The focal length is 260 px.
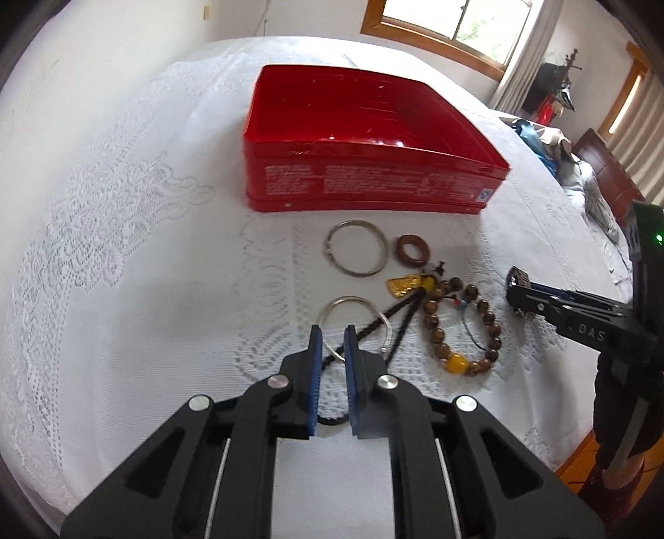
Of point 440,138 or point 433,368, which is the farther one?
point 440,138

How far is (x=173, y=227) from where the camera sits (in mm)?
185

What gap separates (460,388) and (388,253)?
0.117 meters

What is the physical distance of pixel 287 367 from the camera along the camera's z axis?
88 millimetres

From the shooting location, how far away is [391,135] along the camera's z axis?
11.97 inches

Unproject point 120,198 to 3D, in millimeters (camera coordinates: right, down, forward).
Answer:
(-229, -81, 194)

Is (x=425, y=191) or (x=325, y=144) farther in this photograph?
(x=425, y=191)

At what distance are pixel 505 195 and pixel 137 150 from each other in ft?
1.655

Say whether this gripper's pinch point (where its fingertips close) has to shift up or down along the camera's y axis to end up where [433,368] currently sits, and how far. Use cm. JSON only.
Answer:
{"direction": "down", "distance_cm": 3.0}

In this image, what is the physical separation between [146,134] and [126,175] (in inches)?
3.96

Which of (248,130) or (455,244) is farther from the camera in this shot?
(455,244)

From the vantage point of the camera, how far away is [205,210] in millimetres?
197

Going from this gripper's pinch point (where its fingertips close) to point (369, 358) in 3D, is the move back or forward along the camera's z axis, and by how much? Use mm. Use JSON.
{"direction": "back", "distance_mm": 36}

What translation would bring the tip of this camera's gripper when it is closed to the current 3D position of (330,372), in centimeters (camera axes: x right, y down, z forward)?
(-0.1, 2.5, 1.8)

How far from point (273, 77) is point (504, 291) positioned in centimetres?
37.9

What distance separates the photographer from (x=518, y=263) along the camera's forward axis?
221 mm

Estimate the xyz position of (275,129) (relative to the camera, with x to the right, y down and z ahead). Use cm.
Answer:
(-7.1, -17.7, 27.2)

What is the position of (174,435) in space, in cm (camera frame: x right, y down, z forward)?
(-4.2, 4.2, 4.7)

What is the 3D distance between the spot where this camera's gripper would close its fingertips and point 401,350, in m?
0.058

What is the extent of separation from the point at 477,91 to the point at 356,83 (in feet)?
7.832

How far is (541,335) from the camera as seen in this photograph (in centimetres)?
18.0

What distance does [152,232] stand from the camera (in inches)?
7.07

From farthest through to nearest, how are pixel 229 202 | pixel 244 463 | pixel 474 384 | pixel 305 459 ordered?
pixel 229 202
pixel 474 384
pixel 305 459
pixel 244 463

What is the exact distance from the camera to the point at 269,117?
290mm

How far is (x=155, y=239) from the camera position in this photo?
0.580 feet

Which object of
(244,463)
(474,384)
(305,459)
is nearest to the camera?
(244,463)

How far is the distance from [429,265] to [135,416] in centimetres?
24.8
